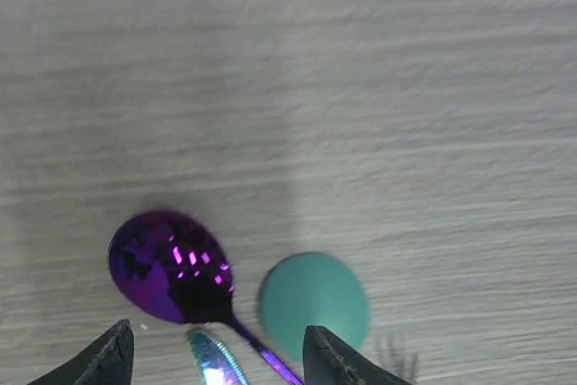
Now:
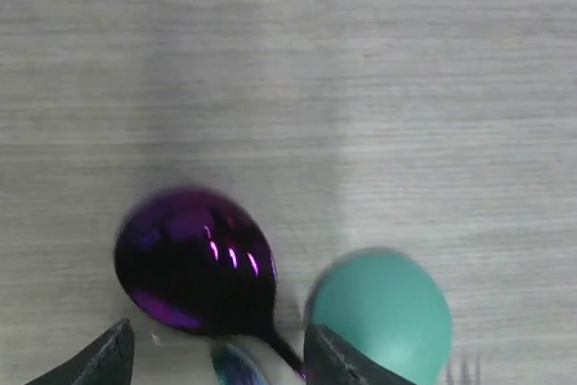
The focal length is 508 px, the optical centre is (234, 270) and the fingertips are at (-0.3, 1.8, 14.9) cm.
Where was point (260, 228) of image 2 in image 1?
[217, 241]
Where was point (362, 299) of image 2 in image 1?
[300, 292]
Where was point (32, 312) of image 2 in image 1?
[51, 311]
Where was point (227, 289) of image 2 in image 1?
[196, 287]
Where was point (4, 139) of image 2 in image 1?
[29, 185]
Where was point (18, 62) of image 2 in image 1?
[38, 130]
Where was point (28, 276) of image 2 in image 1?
[48, 284]
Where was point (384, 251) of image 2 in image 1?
[315, 254]
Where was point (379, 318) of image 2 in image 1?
[314, 307]
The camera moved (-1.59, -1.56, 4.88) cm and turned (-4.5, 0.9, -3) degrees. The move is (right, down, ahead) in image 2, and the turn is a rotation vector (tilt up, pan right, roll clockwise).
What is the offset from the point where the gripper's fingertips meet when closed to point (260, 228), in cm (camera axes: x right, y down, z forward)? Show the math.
In image 1: (217, 241)
Lens distortion: small
With the camera's turn undone = (217, 241) rotated by (4.5, -0.9, 3) degrees = (211, 200)
Parallax in x = 211 - 260 = -49 px
Pixels from centre = 211 - 234 = -23 px
Depth = (focal length * move right - pixels from centre * move ahead) / parallax = (508 * (-1.59) - (-23) * 4.88) / (-49) = (-807.72 - (-112.24)) / (-49) = -695.48 / (-49) = 14.2 cm
Right of the camera = (x - centre x) * depth / focal length = (260 - 234) * 14.2 / 508 = 0.7 cm
Down from the camera = (y - centre y) * depth / focal length = (228 - 270) * 14.2 / 508 = -1.2 cm
Offset = (right, down, depth) - fingertips = (0.7, -1.2, 14.2) - (-0.3, 1.8, 14.9) = (1.0, -3.0, -0.7) cm
Between the fingers? no
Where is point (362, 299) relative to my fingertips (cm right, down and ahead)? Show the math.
In image 1: (300, 292)
Lens distortion: small
With the camera's turn undone = (300, 292) rotated by (4.5, -0.9, 3) degrees = (292, 255)
Parallax in x = 292 - 362 = -70 px
Pixels from centre = 292 - 234 = 58 px
Depth = (focal length * move right - pixels from centre * move ahead) / parallax = (508 * (-1.59) - 58 * 4.88) / (-70) = (-807.72 - 283.04) / (-70) = -1090.76 / (-70) = 15.6 cm
Right of the camera = (x - centre x) * depth / focal length = (362 - 234) * 15.6 / 508 = 3.9 cm
Down from the camera = (y - centre y) * depth / focal length = (299 - 270) * 15.6 / 508 = 0.9 cm
Offset = (right, down, depth) - fingertips = (3.9, 0.9, 15.6) - (-0.3, 1.8, 14.9) = (4.2, -0.9, 0.7) cm
Between the fingers? maybe
